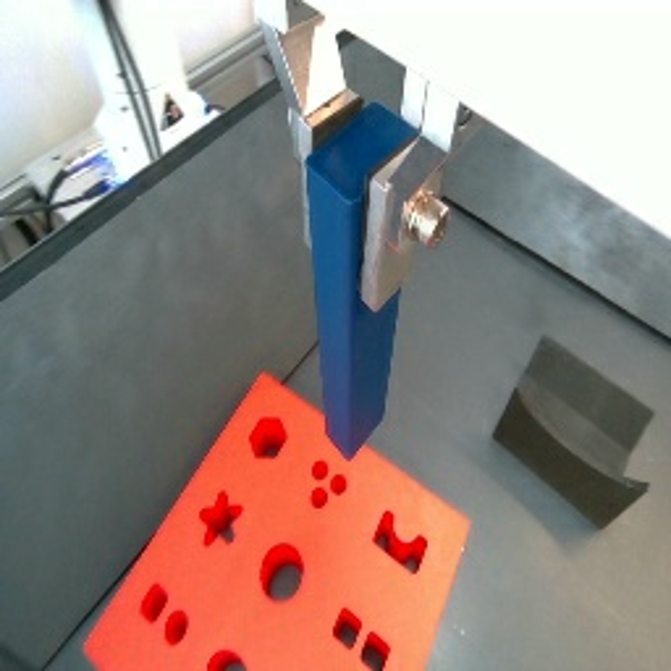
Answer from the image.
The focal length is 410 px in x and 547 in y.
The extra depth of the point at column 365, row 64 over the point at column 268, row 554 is 8 in.
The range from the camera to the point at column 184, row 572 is 13 in.
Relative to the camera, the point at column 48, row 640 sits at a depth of 14 in.
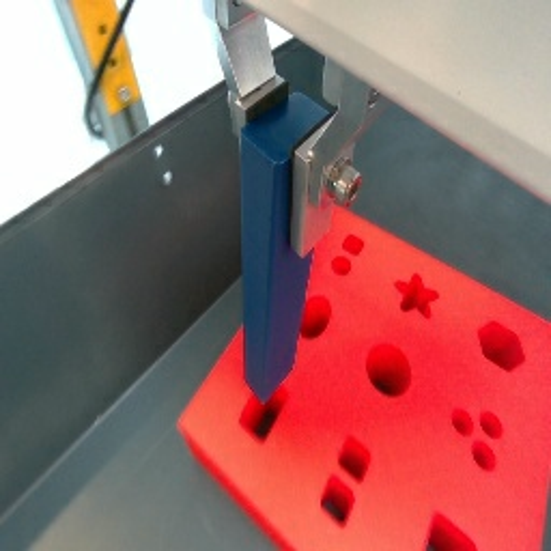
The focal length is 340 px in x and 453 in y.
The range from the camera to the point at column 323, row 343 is 11 in.
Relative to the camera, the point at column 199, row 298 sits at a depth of 14 in.
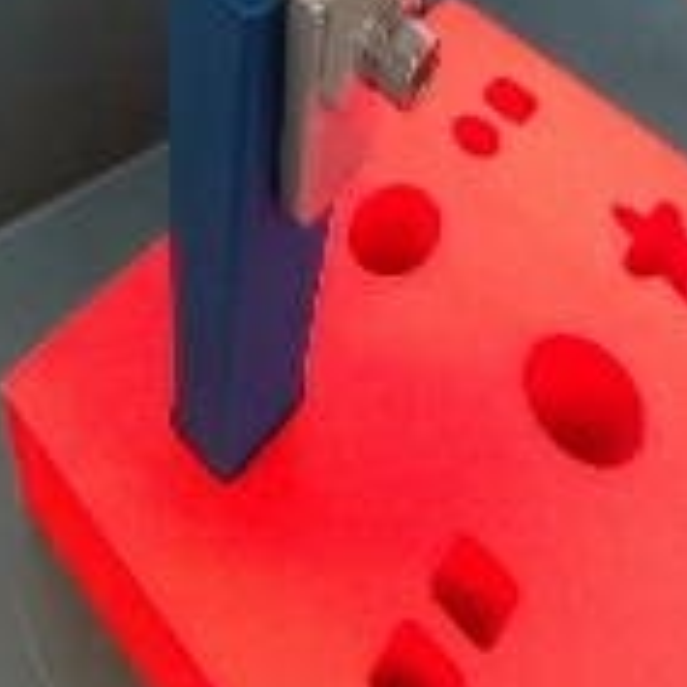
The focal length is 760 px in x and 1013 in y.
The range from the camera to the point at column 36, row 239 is 11 in.
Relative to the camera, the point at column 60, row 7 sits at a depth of 10 in.
